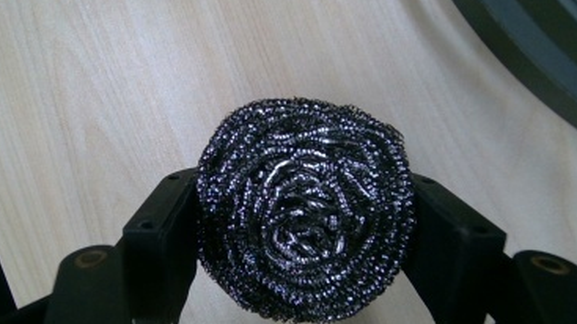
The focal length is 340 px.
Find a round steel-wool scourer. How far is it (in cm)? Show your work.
Pixel: (307, 220)
Opposite edges: (305, 99), (305, 321)
Size in pixels = 321 − 99 = 222 px
Real size ≈ 4.6 cm
Distance = focal length × real size / size in pixels = 340 × 4.6 / 222 = 7.0 cm
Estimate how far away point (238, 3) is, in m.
0.15
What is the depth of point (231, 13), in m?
0.15
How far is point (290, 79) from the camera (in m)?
0.15
